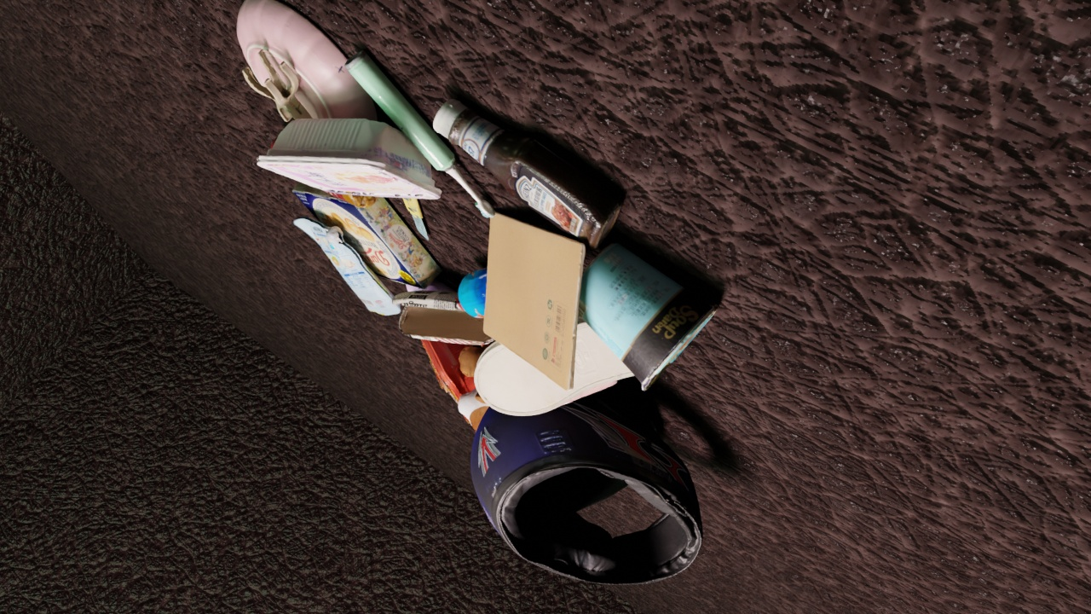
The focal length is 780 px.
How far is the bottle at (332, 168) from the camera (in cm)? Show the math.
Edges: (259, 157), (391, 175)
True span: about 17.7 cm
Span in the image = sqrt((391 - 259)^2 + (175 - 157)^2) = 133 px
Distance from the camera = focal length * true span / span in the image = 780 * 17.7 / 133 = 103.8 cm
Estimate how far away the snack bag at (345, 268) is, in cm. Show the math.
Edges: (307, 218), (392, 315)
True span: about 19.7 cm
Span in the image = sqrt((392 - 307)^2 + (315 - 218)^2) = 129 px
Distance from the camera = focal length * true span / span in the image = 780 * 19.7 / 129 = 119.1 cm
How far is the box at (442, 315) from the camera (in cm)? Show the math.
Edges: (393, 299), (492, 341)
True span: about 15.7 cm
Span in the image = sqrt((492 - 393)^2 + (341 - 299)^2) = 108 px
Distance from the camera = focal length * true span / span in the image = 780 * 15.7 / 108 = 113.4 cm
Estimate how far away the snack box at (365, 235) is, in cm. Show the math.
Edges: (306, 186), (418, 287)
True span: about 22.3 cm
Span in the image = sqrt((418 - 306)^2 + (287 - 186)^2) = 151 px
Distance from the camera = focal length * true span / span in the image = 780 * 22.3 / 151 = 115.2 cm
